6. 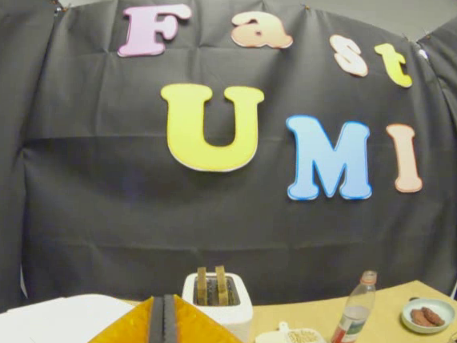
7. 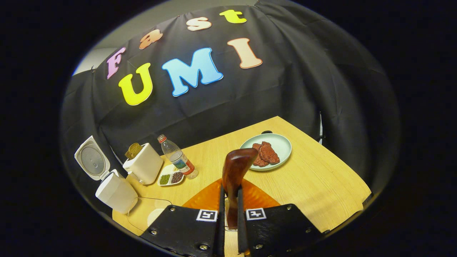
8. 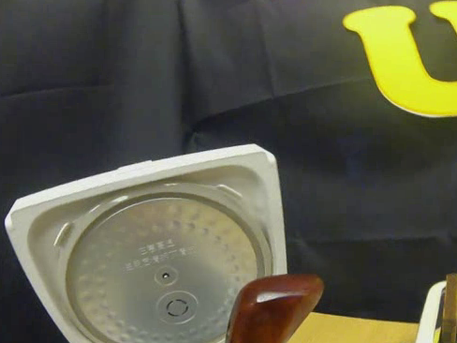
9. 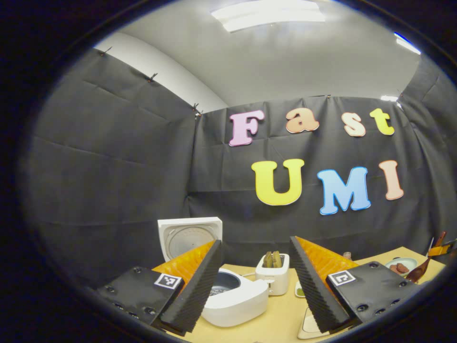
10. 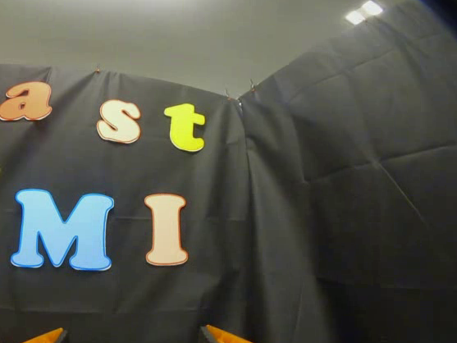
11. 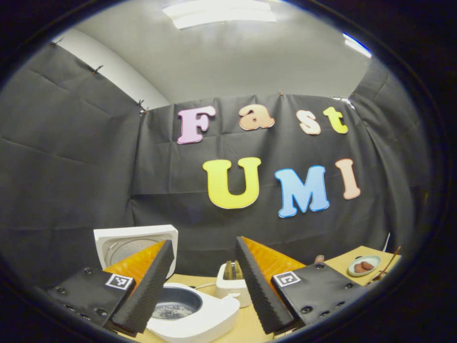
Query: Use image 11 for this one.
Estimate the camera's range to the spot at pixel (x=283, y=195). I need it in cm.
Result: 84.7 cm
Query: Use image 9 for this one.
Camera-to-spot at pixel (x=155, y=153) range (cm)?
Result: 99.1 cm
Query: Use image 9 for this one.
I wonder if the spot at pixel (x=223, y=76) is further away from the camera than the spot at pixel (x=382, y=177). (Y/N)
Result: Y
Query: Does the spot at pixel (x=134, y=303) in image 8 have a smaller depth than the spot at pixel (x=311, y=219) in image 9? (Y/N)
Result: Y
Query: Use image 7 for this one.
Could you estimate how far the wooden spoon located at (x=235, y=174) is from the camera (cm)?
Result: 9.7 cm
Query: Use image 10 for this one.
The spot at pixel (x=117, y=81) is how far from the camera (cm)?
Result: 113.1 cm
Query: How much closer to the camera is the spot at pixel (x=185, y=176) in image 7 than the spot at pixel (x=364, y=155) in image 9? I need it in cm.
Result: 27.0 cm
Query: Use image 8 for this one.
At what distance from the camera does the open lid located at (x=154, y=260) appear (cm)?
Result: 22.9 cm
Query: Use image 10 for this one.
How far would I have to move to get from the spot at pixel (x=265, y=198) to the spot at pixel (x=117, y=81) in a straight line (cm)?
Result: 89.0 cm
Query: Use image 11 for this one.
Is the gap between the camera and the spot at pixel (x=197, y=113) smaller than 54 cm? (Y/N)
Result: N
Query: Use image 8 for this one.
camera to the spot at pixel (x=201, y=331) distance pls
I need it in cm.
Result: 24.4 cm
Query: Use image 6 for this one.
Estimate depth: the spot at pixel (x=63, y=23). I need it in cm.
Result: 84.0 cm
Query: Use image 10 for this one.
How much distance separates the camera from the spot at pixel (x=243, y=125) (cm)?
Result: 137.0 cm
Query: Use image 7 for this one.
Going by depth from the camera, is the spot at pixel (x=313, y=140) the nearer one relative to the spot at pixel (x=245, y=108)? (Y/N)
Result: Y
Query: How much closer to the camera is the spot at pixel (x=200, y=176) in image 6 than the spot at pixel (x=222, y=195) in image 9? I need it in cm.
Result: 26.3 cm
